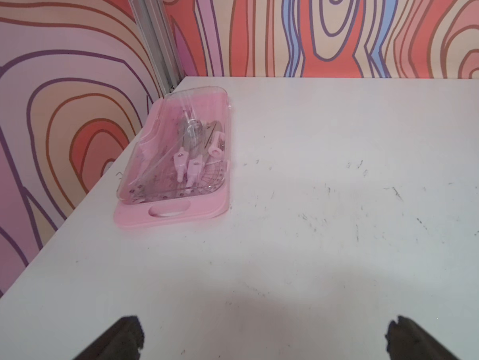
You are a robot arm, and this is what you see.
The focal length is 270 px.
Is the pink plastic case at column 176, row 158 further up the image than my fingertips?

yes

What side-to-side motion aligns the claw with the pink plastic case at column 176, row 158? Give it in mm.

89 mm to the left

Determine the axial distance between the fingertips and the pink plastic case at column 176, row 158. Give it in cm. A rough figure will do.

19 cm

